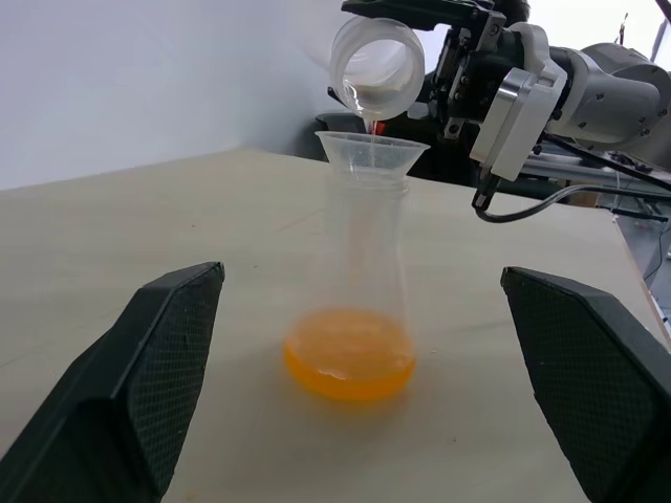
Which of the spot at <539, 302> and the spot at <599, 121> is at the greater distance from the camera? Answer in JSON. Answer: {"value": "spot at <599, 121>"}
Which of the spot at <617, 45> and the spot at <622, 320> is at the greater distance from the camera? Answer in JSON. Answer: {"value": "spot at <617, 45>"}
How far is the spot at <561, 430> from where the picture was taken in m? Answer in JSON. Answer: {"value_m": 0.077}
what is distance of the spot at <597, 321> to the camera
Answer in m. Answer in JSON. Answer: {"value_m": 0.069}
